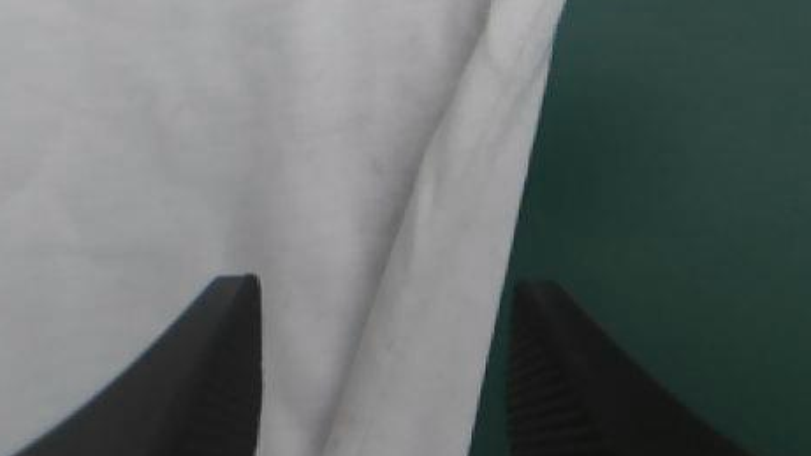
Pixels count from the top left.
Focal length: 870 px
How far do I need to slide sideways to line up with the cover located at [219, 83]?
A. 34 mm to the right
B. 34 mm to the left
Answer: B. 34 mm to the left
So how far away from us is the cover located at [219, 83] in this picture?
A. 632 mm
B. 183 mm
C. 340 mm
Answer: B. 183 mm
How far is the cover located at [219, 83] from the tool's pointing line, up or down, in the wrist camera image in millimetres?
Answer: 14 mm up
